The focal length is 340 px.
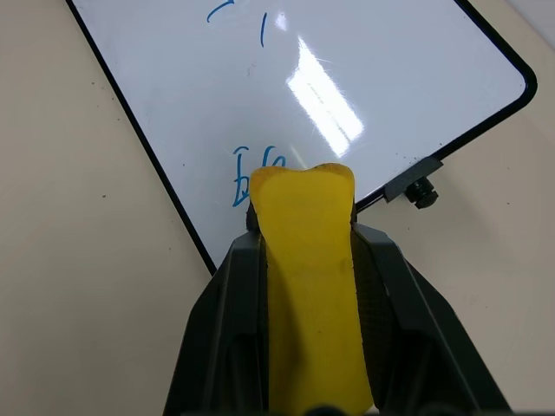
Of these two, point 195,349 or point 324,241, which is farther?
point 324,241

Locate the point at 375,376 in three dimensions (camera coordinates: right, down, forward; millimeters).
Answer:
(22, 36, 72)

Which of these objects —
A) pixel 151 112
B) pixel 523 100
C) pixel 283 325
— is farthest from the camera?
pixel 151 112

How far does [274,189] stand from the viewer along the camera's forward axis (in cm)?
9.7

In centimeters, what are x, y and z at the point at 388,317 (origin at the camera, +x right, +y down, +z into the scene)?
(2.2, 2.1, 6.6)

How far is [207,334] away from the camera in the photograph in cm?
6.3

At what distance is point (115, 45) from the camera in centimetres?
22.0

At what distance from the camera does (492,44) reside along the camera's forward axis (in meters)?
0.154

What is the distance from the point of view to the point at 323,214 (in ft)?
0.310

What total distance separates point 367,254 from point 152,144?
15.9 centimetres

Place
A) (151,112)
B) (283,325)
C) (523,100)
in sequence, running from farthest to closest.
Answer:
(151,112) > (523,100) > (283,325)

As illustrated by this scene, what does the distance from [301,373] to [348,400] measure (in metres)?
0.012

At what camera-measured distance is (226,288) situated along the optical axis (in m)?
0.069

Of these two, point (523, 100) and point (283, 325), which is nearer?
point (283, 325)

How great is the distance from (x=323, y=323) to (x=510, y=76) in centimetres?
14.3

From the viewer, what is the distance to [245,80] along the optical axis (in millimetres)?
185

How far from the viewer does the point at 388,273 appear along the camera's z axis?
0.071 metres

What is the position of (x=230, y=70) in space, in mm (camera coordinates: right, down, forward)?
(-24, -76, 189)

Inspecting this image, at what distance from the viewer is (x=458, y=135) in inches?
5.87

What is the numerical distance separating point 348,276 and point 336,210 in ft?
0.061

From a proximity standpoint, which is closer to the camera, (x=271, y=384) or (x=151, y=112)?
(x=271, y=384)
